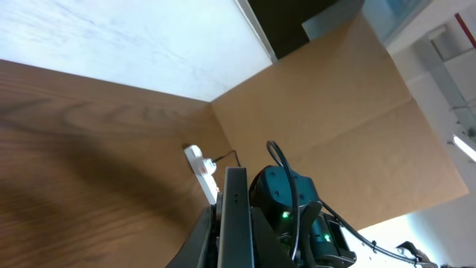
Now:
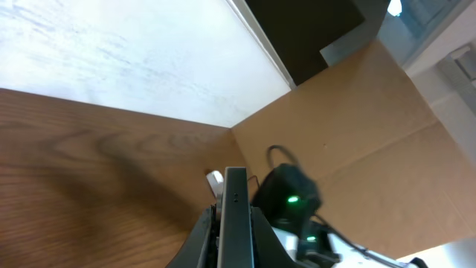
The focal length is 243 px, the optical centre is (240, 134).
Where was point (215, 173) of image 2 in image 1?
[193, 148]
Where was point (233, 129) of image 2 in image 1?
[213, 104]
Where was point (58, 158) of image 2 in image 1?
[11, 130]
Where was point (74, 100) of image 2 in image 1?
[30, 64]
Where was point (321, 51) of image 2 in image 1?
[303, 24]
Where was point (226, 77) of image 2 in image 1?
[205, 46]
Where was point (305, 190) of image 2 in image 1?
moved
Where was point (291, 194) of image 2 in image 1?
moved
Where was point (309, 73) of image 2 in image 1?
[291, 46]
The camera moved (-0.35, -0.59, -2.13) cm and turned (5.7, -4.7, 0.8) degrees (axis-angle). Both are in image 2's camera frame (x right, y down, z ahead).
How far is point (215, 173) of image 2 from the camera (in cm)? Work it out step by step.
Same point in image 1: (193, 148)
Lens distortion: small
With the camera's turn undone = (193, 148) rotated by (-5.7, 4.7, -0.8) degrees = (213, 173)
Disparity in x = 213 - 215 = -2 px, too small to triangulate
Depth by eye: about 79.4 cm
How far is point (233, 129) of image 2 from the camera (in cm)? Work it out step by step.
Same point in image 1: (213, 104)
Lens distortion: small
With the camera's turn undone = (213, 104) rotated by (-5.7, 4.7, -0.8) degrees = (233, 129)
Disparity in x = 233 - 233 = 0 px, too small to triangulate
Depth by eye: about 125.6 cm
